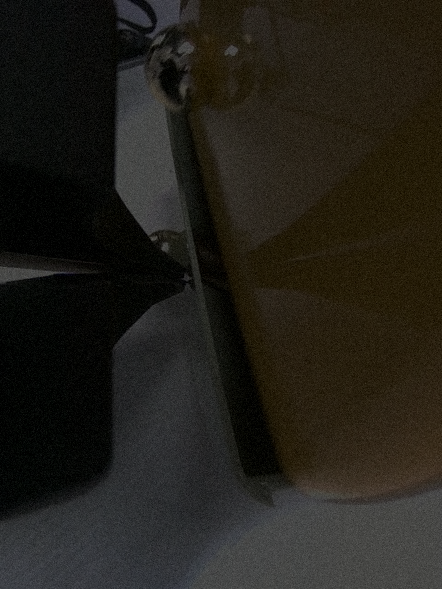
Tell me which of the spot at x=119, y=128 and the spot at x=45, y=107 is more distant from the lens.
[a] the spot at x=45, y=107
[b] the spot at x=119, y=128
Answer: [b] the spot at x=119, y=128
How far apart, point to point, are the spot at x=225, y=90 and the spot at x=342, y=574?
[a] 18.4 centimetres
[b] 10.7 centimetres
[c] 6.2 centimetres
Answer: [a] 18.4 centimetres
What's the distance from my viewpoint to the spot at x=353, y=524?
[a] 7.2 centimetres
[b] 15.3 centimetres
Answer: [b] 15.3 centimetres
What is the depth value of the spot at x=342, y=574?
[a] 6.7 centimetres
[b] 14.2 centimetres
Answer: [b] 14.2 centimetres
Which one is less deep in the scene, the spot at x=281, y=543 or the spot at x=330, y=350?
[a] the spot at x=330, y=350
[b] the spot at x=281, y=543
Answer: [a] the spot at x=330, y=350
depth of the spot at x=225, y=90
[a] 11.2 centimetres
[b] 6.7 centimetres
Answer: [a] 11.2 centimetres
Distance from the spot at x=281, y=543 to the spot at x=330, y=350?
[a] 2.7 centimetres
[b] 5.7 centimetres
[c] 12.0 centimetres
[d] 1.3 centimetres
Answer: [c] 12.0 centimetres
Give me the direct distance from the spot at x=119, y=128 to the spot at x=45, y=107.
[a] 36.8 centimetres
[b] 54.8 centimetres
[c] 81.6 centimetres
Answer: [a] 36.8 centimetres
